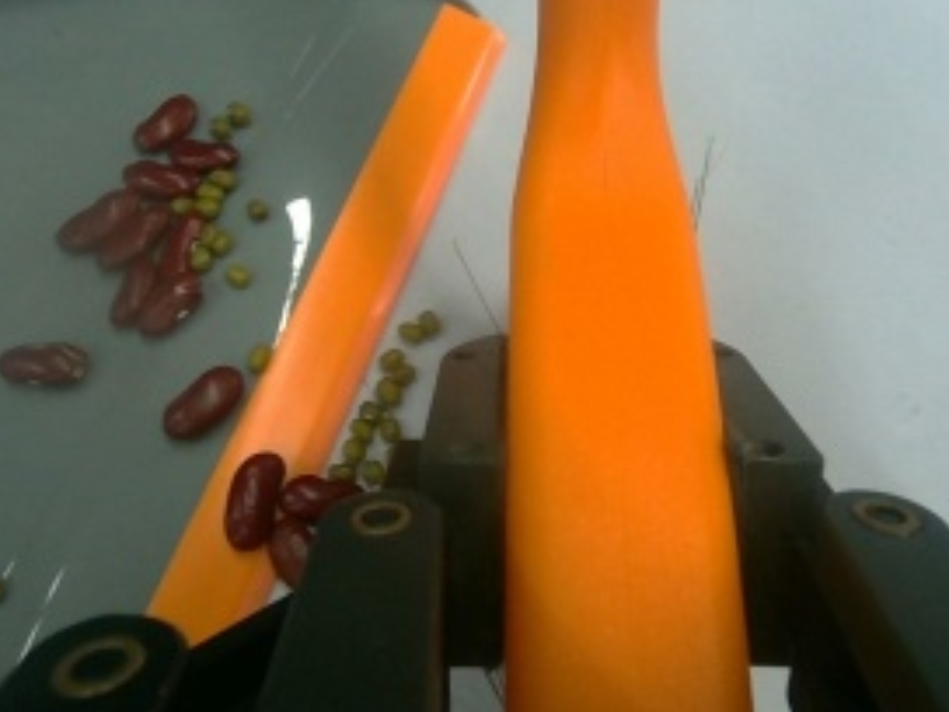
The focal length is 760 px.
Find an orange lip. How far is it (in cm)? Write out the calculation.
Pixel: (361, 270)
Endpoints: (295, 311), (374, 348)
Span in pixels = √((374 − 295)² + (348 − 311)²) = 87 px
Real span ≈ 1.7 cm
Distance = focal length × real span / span in pixels = 760 × 1.7 / 87 = 14.9 cm
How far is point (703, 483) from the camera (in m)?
0.08
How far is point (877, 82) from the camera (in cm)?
18.7
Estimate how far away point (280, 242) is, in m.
0.16
